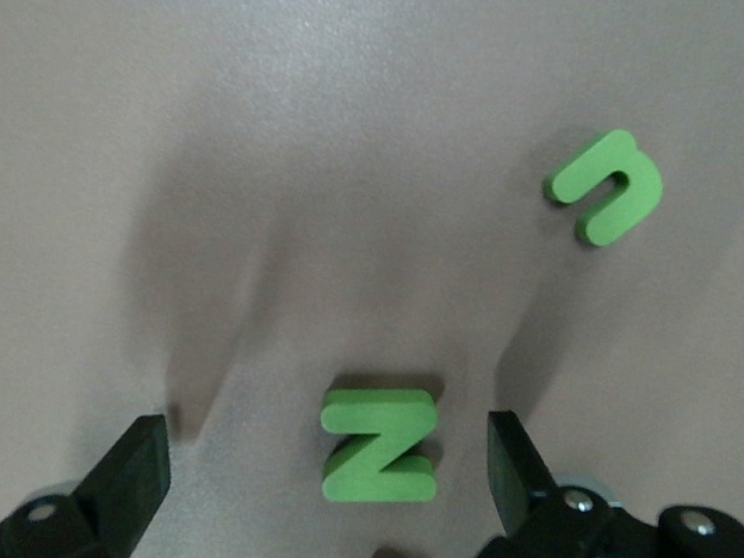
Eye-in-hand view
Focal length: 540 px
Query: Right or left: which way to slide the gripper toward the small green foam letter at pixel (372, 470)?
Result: right
